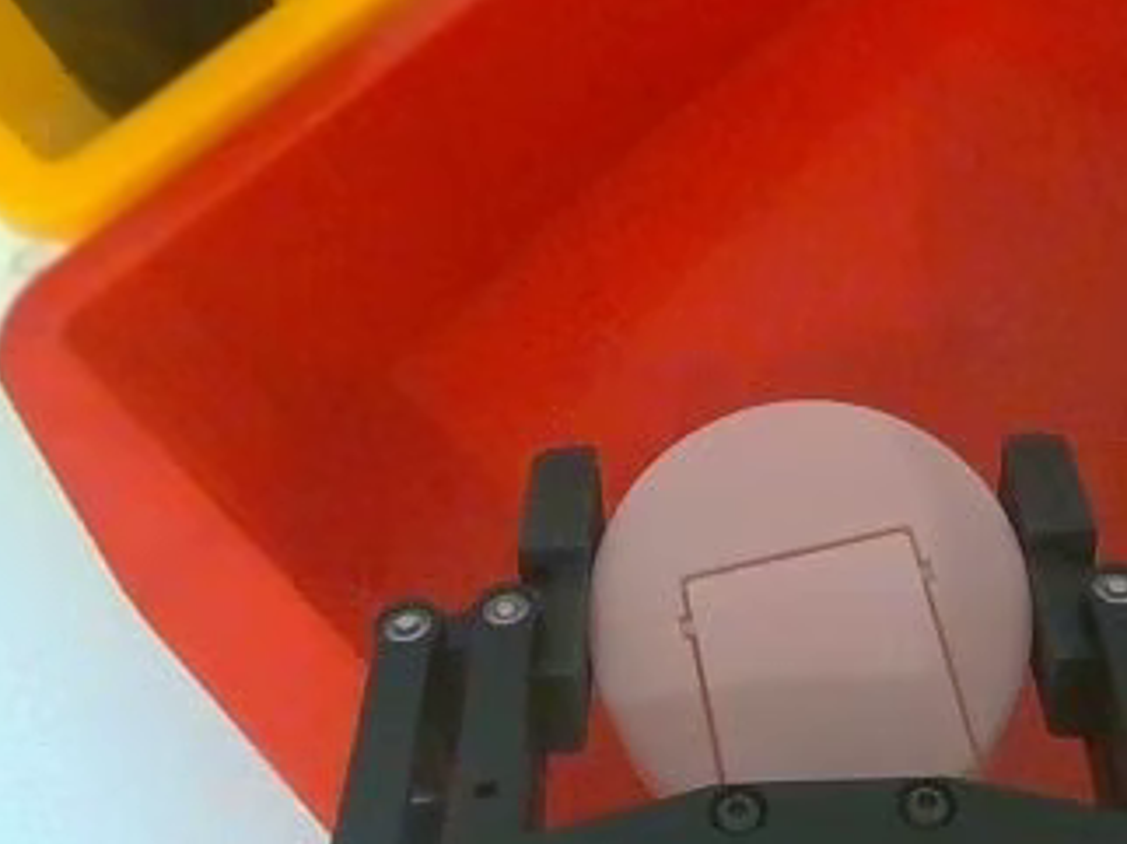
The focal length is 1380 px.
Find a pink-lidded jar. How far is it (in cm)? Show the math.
Position in the image: (796, 656)
Edge pixels: (593, 605), (1023, 579)
Span in pixels = √((1023 − 593)² + (605 − 579)²) = 431 px
True span ≈ 4.6 cm
Distance from the camera = focal length × true span ÷ span in pixels = 1380 × 4.6 ÷ 431 = 14.7 cm
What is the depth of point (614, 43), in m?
0.259
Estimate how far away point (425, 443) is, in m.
0.257
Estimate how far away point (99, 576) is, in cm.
24.9
